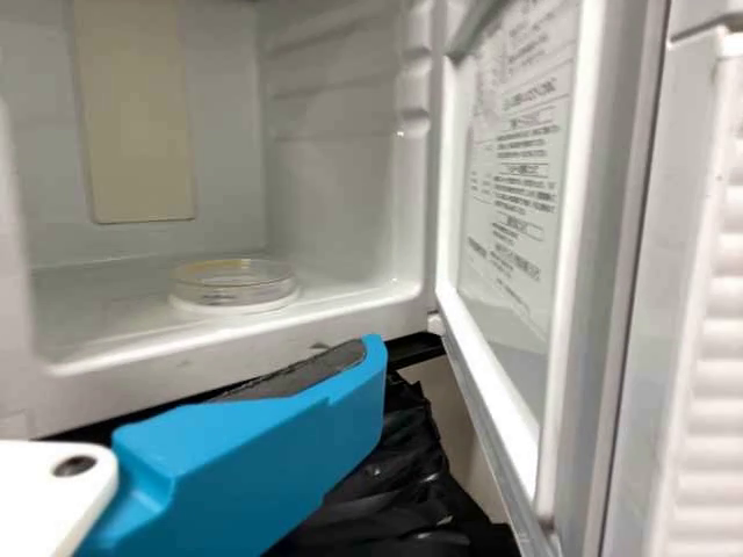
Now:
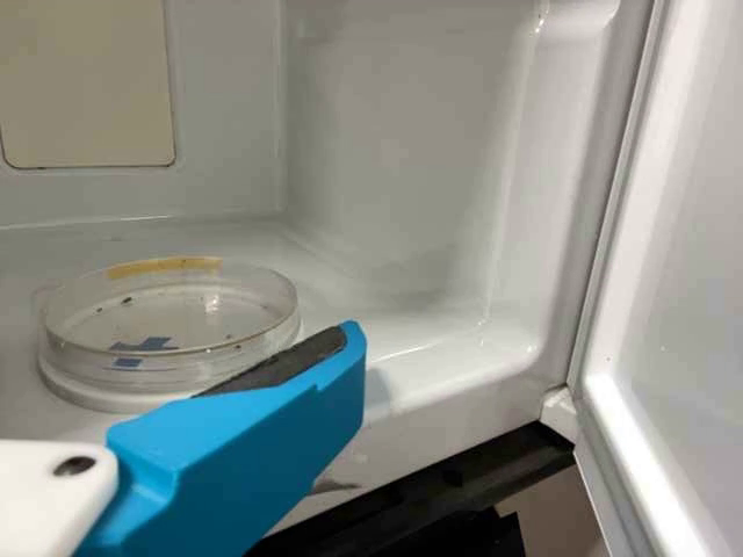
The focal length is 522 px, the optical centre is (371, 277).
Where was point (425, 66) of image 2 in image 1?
[350, 151]
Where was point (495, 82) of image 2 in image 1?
[385, 158]
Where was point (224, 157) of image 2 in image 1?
[226, 212]
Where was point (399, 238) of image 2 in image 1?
[344, 246]
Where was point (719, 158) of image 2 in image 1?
[464, 182]
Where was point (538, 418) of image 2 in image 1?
[426, 328]
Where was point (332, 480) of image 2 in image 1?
[321, 342]
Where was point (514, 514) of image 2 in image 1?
[418, 382]
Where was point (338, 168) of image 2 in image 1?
[303, 212]
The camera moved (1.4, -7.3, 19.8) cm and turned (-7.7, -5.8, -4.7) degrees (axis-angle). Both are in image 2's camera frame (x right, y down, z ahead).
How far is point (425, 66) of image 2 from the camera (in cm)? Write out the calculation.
In image 1: (350, 151)
Lens distortion: small
Without the rotation = (350, 151) rotated by (7.7, 5.8, 4.7) degrees = (417, 74)
Disparity in x = 417 - 425 = -8 px, too small to triangulate
Estimated depth: about 25.4 cm
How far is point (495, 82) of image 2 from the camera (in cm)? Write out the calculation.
In image 1: (385, 158)
Lens distortion: small
Without the rotation = (385, 158) rotated by (7.7, 5.8, 4.7) degrees = (453, 84)
Disparity in x = 453 - 495 = -42 px
Pixels from centre = 453 - 371 = 82 px
Depth = (focal length * move right - pixels from centre * move ahead) / disparity = (522 * 1.4 - 82 * 19.8) / (-42) = (730.8 - 1623.6) / (-42) = -892.8 / (-42) = 21.3 cm
